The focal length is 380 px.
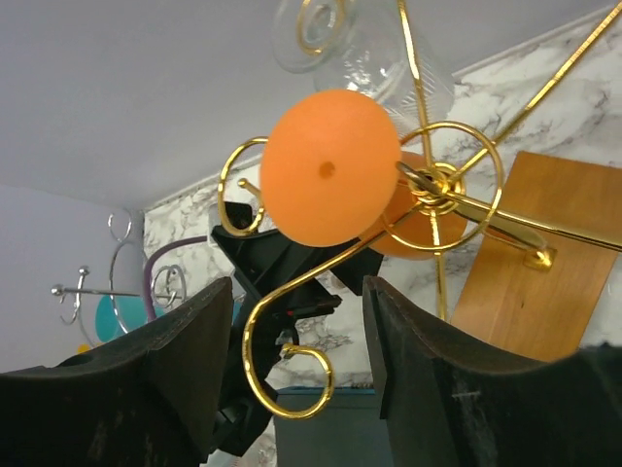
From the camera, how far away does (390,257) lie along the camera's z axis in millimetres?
521

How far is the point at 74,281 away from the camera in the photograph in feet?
2.675

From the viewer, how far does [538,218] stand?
403 millimetres

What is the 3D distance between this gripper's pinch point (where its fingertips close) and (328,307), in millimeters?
205

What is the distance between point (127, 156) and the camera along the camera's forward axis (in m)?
0.693

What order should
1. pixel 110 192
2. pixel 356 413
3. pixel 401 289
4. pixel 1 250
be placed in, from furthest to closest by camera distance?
pixel 110 192
pixel 1 250
pixel 401 289
pixel 356 413

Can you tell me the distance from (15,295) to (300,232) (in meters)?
0.799

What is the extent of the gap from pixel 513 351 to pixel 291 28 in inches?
14.93

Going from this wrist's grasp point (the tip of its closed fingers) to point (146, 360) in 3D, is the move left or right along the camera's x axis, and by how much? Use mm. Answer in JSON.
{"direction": "left", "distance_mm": 27}

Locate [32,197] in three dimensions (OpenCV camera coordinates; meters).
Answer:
(-0.588, -0.082, 0.786)

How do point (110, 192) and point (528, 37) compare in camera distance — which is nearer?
point (528, 37)

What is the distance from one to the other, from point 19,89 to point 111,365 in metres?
0.588

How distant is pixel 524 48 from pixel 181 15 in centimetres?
40.2

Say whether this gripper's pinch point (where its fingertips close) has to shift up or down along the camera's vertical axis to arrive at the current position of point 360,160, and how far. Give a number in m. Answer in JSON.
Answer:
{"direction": "up", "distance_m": 0.052}

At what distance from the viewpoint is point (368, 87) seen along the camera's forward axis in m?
0.213

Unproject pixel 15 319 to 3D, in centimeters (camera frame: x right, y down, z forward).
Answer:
(-57.3, 16.0, 72.0)

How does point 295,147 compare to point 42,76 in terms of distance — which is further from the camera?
point 42,76

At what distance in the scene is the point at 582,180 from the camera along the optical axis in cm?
38.5

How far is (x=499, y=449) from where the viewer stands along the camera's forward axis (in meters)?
0.049

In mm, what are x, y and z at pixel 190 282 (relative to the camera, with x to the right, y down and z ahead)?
(-251, 95, 776)

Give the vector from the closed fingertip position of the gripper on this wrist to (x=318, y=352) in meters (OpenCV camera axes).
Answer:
(0.008, 0.033, 0.023)

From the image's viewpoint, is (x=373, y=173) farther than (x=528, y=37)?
No

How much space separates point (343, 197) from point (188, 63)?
0.402 meters

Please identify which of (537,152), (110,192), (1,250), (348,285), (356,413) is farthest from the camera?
(110,192)

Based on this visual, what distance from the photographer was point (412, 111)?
0.236m

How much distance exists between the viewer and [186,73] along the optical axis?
0.491m

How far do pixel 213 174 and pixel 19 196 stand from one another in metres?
0.397
